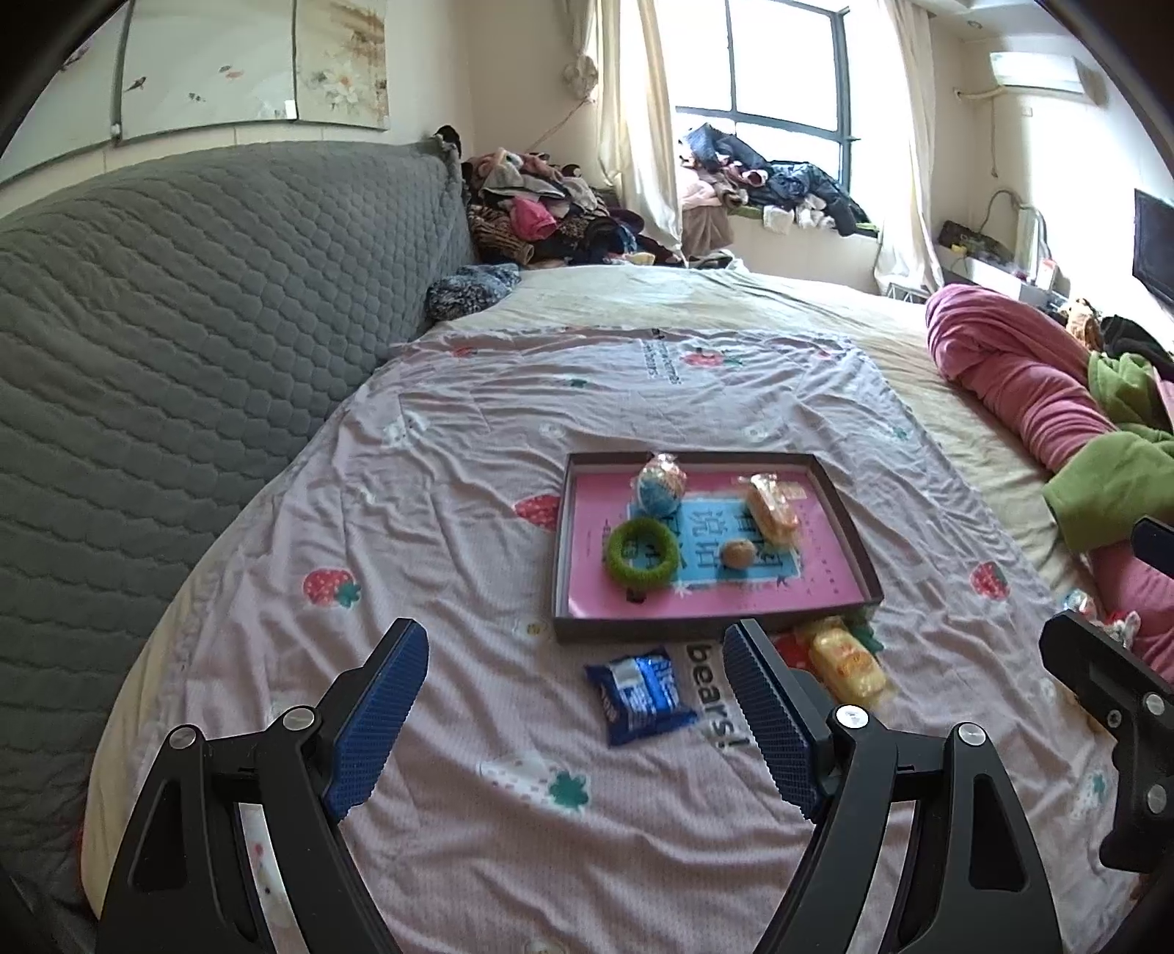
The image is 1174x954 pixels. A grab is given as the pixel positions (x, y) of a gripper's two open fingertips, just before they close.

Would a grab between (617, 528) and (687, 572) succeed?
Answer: Yes

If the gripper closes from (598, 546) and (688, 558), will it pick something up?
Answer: Yes

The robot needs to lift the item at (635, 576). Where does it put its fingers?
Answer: [[596, 554], [688, 561]]

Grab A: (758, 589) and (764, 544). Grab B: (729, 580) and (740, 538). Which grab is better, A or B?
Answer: B

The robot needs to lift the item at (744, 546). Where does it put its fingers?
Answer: [[699, 562], [766, 547]]

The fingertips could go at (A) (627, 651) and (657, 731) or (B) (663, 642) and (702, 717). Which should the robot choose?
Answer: A

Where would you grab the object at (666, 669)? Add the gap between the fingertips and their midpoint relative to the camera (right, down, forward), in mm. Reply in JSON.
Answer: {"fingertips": [[616, 655], [647, 735]], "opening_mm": 75, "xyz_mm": [39, 146, 325]}

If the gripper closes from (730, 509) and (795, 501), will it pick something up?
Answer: Yes

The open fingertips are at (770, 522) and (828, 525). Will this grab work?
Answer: No

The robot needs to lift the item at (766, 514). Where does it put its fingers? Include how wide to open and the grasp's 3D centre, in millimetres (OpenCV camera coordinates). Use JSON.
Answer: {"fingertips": [[732, 502], [804, 521]], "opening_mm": 83, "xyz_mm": [204, 10, 462]}

